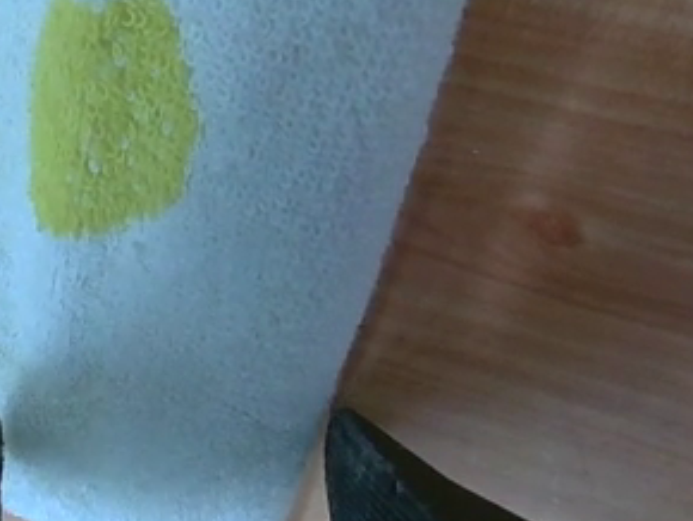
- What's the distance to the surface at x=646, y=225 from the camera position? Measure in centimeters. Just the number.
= 12.3
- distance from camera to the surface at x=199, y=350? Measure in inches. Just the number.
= 5.2
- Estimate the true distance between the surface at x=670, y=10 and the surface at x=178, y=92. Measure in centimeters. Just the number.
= 5.6
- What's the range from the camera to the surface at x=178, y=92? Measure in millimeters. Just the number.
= 110
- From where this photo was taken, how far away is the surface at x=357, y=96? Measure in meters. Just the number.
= 0.111
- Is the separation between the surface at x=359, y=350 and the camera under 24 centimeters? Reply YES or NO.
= YES
